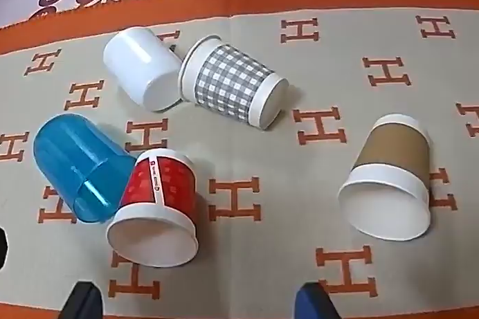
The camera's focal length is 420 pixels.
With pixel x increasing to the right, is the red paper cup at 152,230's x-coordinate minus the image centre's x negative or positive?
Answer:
Negative.
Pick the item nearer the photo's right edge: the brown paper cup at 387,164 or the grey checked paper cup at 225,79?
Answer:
The brown paper cup.
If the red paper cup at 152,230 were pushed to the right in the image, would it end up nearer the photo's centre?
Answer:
Yes.
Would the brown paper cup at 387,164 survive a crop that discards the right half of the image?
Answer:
No.
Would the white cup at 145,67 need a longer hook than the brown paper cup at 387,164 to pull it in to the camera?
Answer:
Yes.
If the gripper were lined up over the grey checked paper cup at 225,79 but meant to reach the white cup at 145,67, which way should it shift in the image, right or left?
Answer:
Left.
